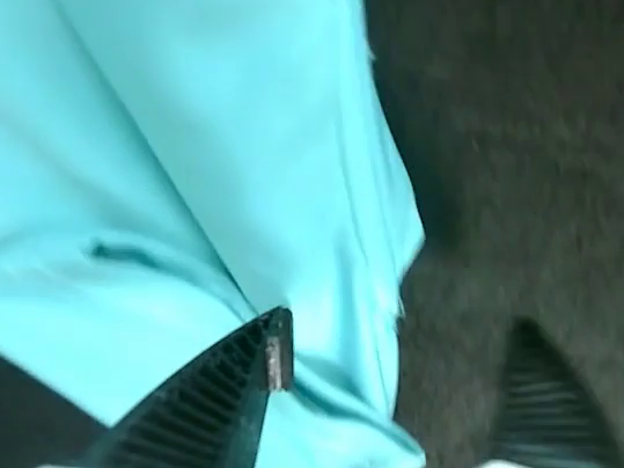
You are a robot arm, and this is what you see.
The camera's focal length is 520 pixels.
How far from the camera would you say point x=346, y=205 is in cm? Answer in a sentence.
Point x=346, y=205 has a depth from the camera of 13.3 centimetres.

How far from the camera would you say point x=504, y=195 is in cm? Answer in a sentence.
Point x=504, y=195 has a depth from the camera of 14.3 centimetres.

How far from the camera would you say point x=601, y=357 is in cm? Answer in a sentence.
Point x=601, y=357 has a depth from the camera of 15.4 centimetres.

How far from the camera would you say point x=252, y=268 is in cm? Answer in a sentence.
Point x=252, y=268 has a depth from the camera of 13.8 centimetres.

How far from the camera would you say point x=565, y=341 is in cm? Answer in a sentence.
Point x=565, y=341 has a depth from the camera of 15.3 centimetres.

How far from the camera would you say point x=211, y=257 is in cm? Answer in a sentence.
Point x=211, y=257 has a depth from the camera of 13.9 centimetres.

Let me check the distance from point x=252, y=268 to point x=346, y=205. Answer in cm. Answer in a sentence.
Going straight from point x=252, y=268 to point x=346, y=205 covers 3.0 centimetres.

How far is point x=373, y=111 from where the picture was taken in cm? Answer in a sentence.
Relative to the camera, point x=373, y=111 sits at a depth of 12.8 centimetres.

